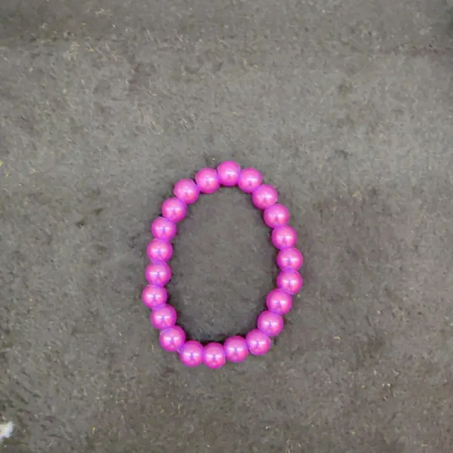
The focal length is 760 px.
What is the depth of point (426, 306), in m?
0.258
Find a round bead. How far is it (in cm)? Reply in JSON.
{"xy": [257, 342], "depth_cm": 24.9}
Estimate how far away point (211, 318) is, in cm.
25.7
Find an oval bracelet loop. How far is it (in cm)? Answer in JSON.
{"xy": [164, 271], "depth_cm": 25.0}
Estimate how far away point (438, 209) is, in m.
0.260
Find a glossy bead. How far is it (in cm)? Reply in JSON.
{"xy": [192, 353], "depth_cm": 24.8}
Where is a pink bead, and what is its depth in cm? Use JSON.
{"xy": [276, 215], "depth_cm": 25.1}
